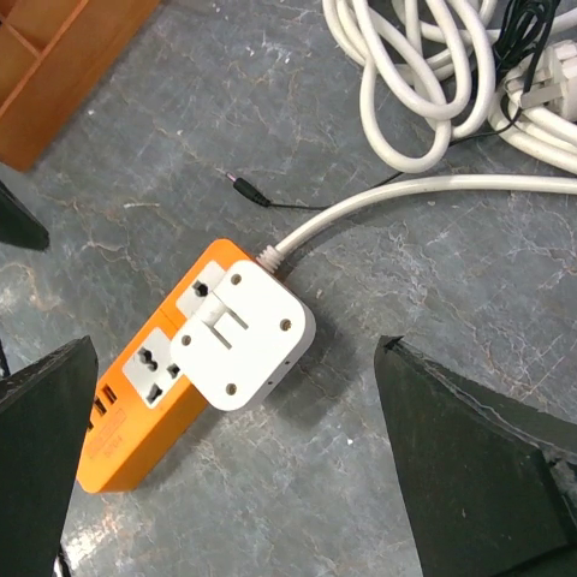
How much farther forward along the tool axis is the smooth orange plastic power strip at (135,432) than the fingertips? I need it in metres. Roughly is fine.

About 0.04 meters.

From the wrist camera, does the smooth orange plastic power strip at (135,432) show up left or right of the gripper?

Left.

